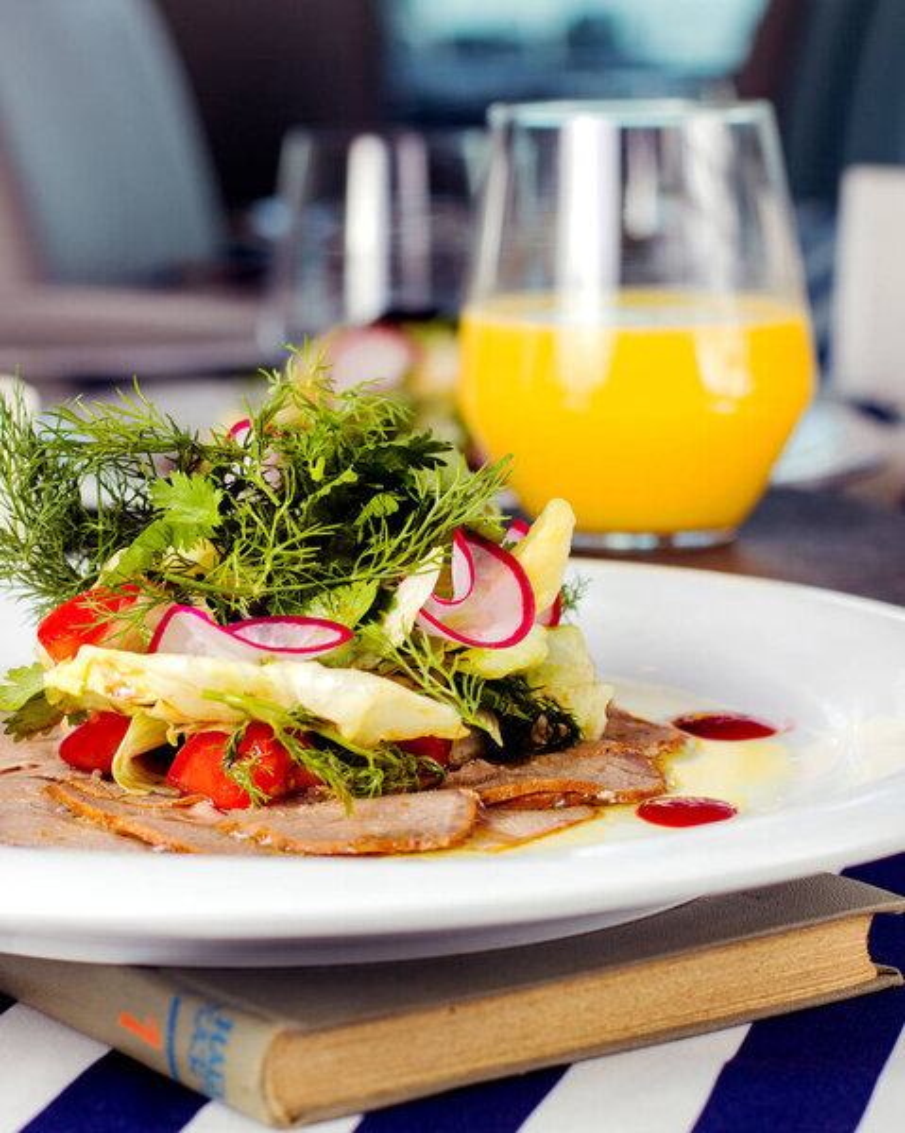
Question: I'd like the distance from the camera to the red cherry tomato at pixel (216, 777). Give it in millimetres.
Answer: Approximately 432 millimetres.

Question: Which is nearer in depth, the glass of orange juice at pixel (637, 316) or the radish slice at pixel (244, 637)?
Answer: the radish slice

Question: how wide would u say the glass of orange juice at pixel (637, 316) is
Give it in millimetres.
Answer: My estimate is 88 millimetres.

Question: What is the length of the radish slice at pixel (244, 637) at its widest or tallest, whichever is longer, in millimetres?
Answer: Around 34 millimetres long.

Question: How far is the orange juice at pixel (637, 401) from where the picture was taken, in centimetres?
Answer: Depth: 65.5 centimetres.

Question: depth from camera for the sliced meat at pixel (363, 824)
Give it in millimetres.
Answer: 412 millimetres from the camera.

